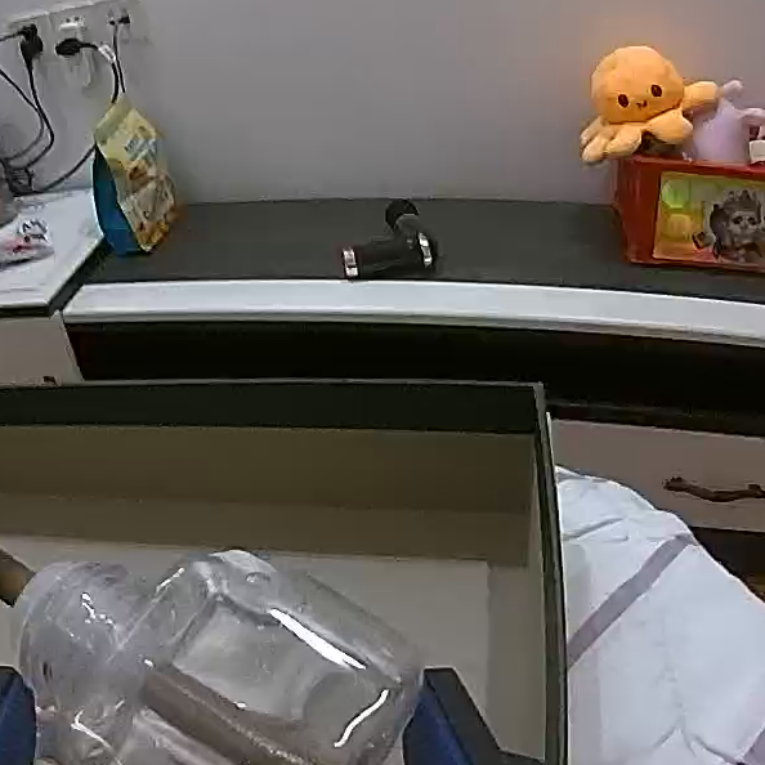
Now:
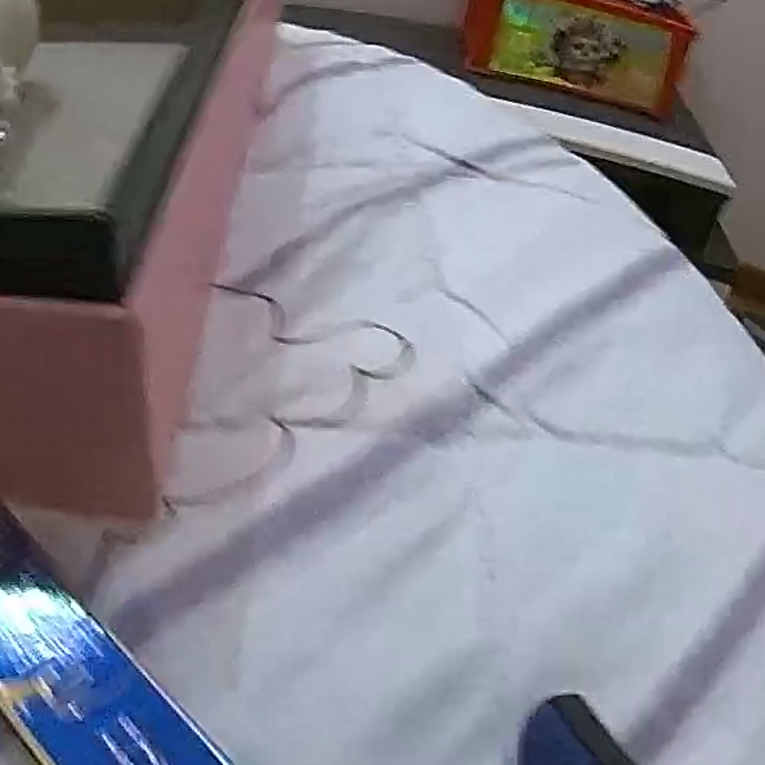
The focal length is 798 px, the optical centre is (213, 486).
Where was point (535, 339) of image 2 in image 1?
out of view
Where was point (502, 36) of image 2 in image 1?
[662, 222]
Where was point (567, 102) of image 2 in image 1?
[732, 284]
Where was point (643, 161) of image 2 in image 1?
out of view
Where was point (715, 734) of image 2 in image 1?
out of view
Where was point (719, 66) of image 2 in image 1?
out of view
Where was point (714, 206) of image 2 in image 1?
out of view
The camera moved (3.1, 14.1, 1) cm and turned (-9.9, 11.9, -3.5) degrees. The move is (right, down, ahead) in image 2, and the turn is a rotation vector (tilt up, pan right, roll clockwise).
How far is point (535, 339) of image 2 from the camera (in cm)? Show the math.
Match in image 1: out of view, so can't triangulate
Depth by eye ≈ 15.9 cm
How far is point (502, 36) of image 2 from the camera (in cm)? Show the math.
Match in image 1: (662, 222)
Lens distortion: too large to triangulate
Depth by eye ≈ 90.6 cm
